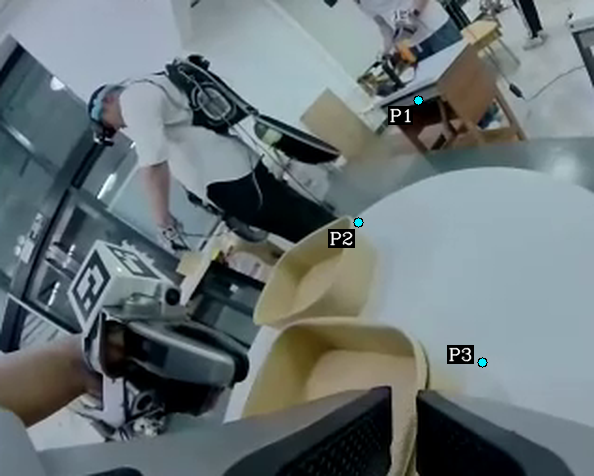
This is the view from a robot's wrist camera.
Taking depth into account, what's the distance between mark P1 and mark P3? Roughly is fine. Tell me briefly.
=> My estimate is 1.6 metres.
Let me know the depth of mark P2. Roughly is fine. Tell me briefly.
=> Approximately 0.4 metres.
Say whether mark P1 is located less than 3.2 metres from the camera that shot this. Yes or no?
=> Yes.
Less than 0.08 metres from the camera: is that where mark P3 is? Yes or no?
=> No.
